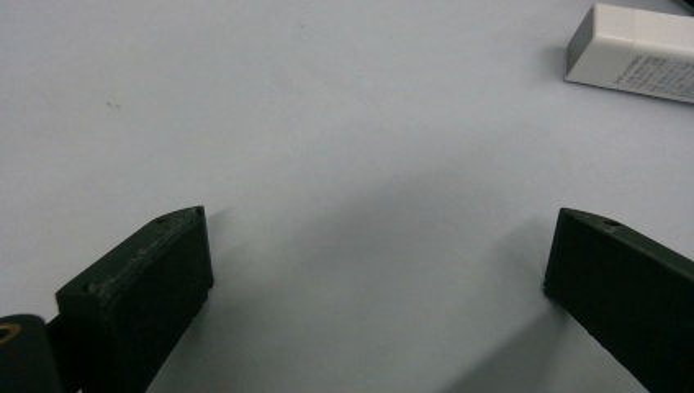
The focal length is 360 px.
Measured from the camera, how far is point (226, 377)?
0.303 feet

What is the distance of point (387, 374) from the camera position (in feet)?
0.302

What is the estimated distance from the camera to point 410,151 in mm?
121

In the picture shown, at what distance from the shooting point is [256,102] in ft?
0.432

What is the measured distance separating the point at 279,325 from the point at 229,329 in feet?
0.044

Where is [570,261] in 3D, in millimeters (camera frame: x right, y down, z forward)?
(49, 14, 78)

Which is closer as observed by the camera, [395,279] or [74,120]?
[395,279]

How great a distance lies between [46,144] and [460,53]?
0.517 ft

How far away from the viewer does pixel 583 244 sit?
74mm

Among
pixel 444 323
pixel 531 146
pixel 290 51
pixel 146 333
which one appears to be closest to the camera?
pixel 146 333

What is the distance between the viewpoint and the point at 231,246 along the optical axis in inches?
4.24

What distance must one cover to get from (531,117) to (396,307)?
0.273ft

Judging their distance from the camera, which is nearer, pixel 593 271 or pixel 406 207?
pixel 593 271

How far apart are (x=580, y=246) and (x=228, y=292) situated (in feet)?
0.293

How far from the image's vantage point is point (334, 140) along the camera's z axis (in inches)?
4.87

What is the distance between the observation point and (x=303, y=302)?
10.0cm

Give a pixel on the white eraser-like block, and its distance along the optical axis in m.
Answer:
(632, 49), 0.115 m

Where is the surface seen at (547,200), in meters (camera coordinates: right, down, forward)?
(0.063, 0.001, 0.112)
